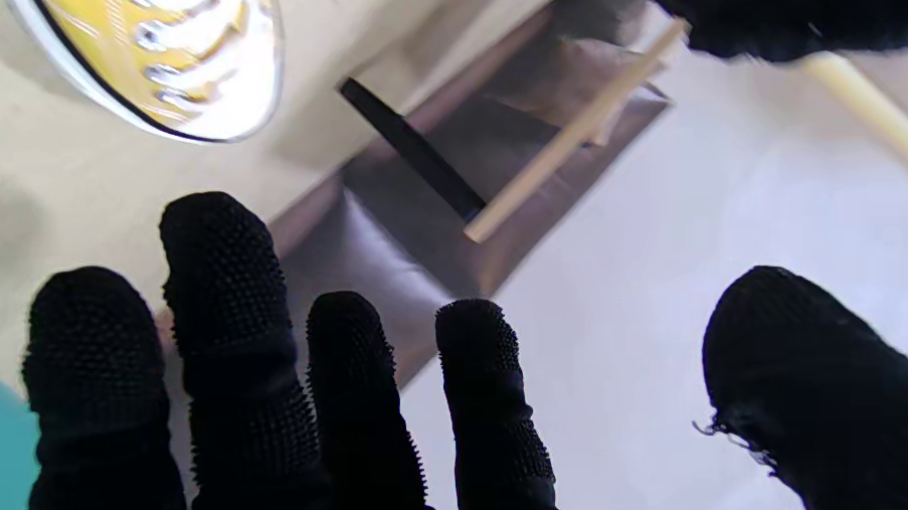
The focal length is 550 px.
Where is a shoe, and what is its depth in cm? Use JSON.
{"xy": [160, 39], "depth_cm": 17.6}
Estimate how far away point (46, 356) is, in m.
0.077
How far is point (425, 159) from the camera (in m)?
0.438
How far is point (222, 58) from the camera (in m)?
0.203
